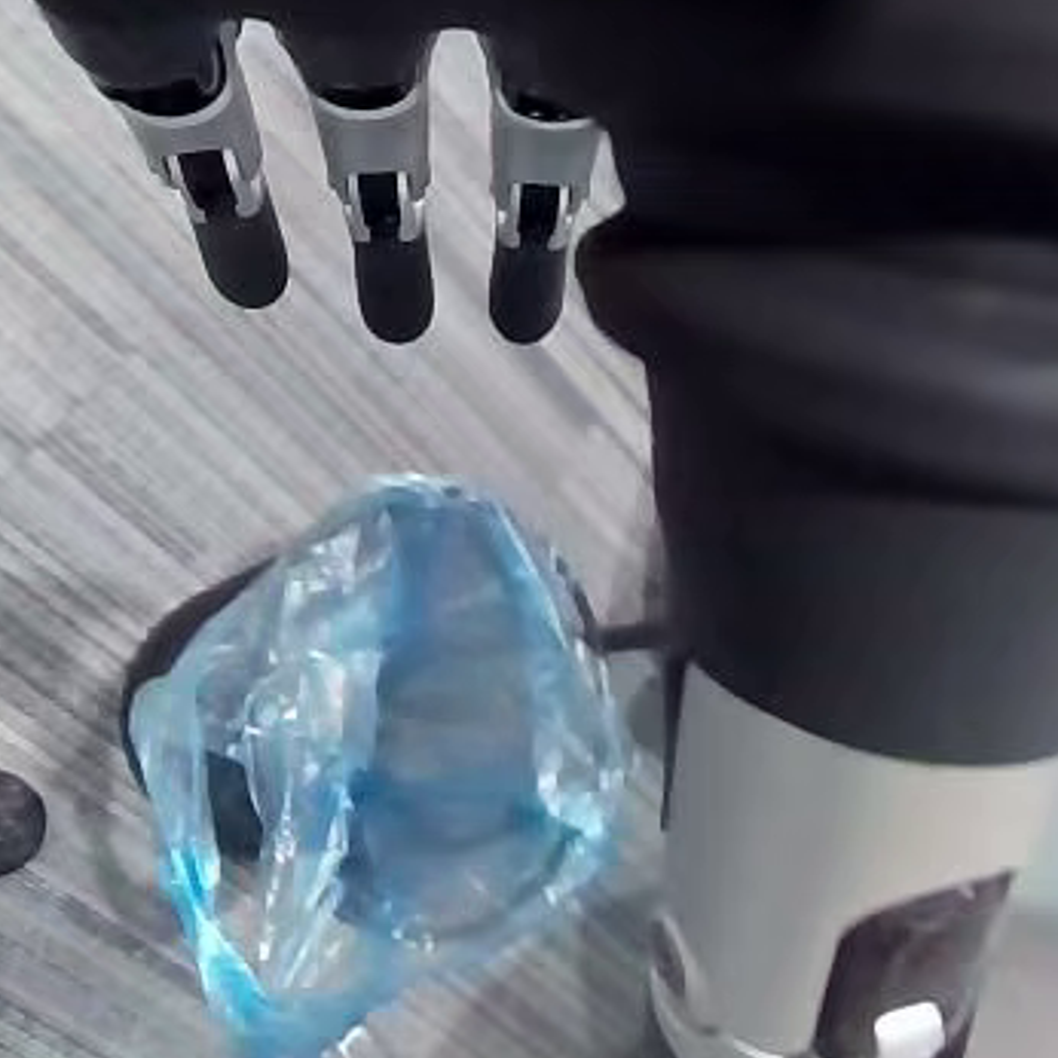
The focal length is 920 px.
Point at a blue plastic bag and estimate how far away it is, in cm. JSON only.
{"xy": [472, 778], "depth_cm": 53.6}
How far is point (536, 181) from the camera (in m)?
0.139
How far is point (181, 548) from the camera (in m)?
0.631
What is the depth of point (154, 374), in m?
0.641
